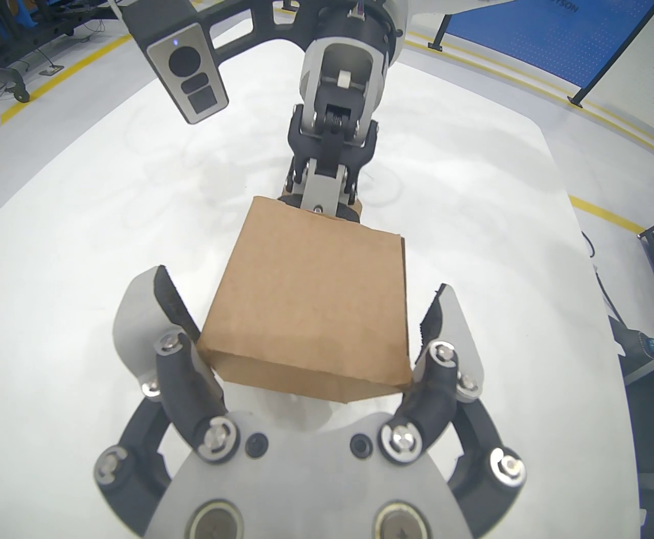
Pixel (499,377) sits 19 centimeters from the camera.
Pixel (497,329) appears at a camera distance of 21 centimeters.
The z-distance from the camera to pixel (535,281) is 24 centimeters.
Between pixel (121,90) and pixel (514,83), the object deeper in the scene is pixel (514,83).
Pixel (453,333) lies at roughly 9 centimeters from the camera.
